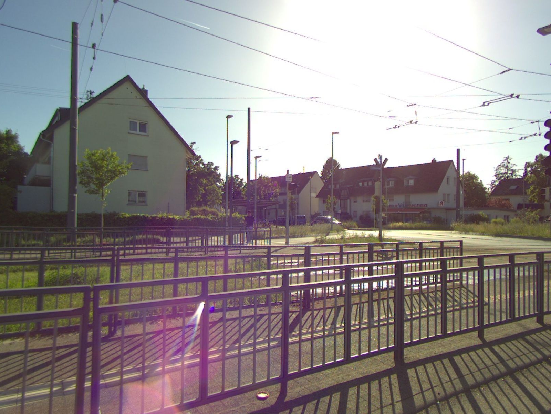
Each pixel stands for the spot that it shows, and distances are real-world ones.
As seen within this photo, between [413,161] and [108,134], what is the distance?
5314 cm

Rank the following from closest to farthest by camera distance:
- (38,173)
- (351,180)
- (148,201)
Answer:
(38,173) < (148,201) < (351,180)

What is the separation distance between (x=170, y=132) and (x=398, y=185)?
4410cm

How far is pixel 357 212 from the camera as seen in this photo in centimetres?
6673

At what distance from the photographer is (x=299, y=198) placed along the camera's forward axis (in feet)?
262

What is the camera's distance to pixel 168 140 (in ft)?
94.5

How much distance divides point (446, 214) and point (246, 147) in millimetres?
40740

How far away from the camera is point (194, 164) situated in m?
49.7

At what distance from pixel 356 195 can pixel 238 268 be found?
200 ft

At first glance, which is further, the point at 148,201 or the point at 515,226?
the point at 148,201

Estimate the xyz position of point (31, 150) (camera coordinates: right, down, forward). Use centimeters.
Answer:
(-2259, -496, 3042)

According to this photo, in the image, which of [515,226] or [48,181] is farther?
[48,181]

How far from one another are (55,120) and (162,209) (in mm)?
9846

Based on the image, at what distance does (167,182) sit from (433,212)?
4400cm

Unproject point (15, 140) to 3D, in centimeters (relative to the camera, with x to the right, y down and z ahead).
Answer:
(-2687, -660, 3392)

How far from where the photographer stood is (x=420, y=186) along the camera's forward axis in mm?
57056

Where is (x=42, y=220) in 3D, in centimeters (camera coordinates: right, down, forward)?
(-1331, 73, 1879)

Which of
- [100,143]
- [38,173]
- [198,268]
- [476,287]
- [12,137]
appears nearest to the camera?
[476,287]

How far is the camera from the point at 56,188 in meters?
23.4

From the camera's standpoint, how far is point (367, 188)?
64.8 meters

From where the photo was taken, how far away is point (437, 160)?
59640mm

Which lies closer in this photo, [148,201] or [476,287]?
[476,287]

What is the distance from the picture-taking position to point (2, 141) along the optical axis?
3247 cm
